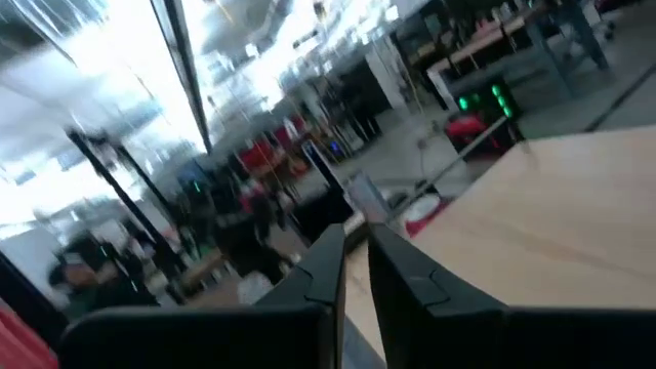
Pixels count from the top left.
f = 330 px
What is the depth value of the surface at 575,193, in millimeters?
228 millimeters.
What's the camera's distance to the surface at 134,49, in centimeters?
137.0 centimeters.
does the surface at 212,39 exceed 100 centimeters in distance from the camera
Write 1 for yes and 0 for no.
1
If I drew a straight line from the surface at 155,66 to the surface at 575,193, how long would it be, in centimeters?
162.1 centimeters.
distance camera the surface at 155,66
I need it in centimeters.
144.9 centimeters.
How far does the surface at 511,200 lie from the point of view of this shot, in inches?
10.5 inches.
